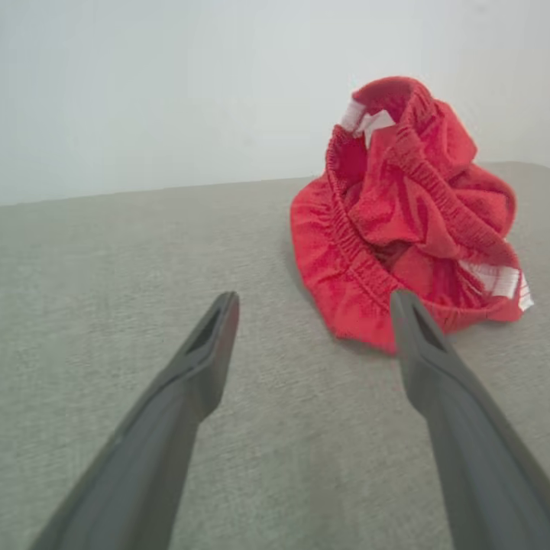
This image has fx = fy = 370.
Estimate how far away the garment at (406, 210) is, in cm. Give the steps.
Real span: about 13.4 cm
Endpoints: (293, 240), (505, 184)
Span in pixels = sqrt((505 - 293)^2 + (240 - 184)^2) = 219 px
Distance from the camera = focal length * real span / span in pixels = 370 * 13.4 / 219 = 22.6 cm
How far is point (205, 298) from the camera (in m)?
0.239
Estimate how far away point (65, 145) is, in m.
0.485
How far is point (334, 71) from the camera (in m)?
0.573
